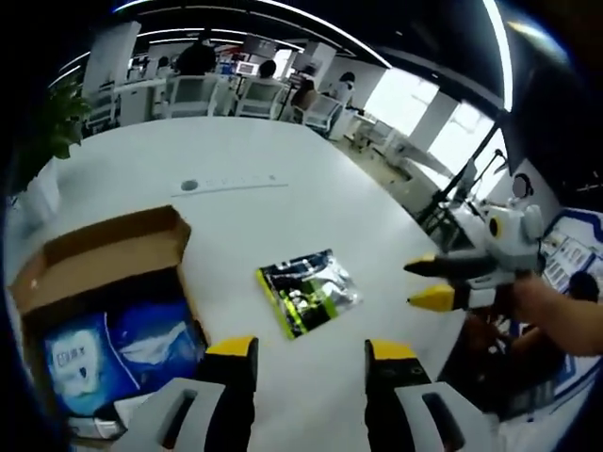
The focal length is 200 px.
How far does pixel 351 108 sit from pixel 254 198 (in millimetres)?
4327

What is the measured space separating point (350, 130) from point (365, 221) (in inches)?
168.07

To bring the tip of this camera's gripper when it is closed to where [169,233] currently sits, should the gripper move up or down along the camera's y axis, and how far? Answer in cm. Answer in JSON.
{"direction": "up", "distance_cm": 6.7}

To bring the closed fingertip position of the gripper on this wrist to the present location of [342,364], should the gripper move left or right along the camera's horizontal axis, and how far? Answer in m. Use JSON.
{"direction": "right", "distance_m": 0.048}

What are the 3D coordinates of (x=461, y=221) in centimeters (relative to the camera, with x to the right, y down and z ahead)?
(67.0, -9.7, 69.9)

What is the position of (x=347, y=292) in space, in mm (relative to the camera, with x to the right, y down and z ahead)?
(64, 87, 343)

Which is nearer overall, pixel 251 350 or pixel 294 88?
pixel 251 350

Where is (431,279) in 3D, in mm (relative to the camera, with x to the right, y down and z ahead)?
(336, 100, 479)

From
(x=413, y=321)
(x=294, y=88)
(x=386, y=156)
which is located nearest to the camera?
(x=413, y=321)

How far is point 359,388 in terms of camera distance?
0.754 feet

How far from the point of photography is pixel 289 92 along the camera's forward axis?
270.1cm

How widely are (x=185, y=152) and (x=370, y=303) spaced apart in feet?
2.03

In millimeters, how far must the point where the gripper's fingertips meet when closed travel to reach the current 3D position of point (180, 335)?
140

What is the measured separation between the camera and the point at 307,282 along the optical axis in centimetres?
32.2

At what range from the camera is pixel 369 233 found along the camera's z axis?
1.635 ft

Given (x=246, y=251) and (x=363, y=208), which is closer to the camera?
(x=246, y=251)

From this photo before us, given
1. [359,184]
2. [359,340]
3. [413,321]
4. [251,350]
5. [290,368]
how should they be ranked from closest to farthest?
1. [251,350]
2. [290,368]
3. [359,340]
4. [413,321]
5. [359,184]

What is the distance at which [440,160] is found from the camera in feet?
11.93

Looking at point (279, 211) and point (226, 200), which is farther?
point (279, 211)

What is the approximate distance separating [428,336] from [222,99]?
3.12m

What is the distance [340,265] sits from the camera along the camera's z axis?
0.38 metres

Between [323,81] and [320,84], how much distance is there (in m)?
0.13

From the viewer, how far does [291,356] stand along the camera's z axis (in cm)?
23.6

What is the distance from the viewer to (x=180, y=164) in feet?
1.32

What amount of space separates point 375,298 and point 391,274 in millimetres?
96

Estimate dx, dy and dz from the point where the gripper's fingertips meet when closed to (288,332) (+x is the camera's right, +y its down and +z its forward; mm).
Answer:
(-29, 73, 130)

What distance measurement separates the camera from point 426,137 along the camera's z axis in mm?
3651
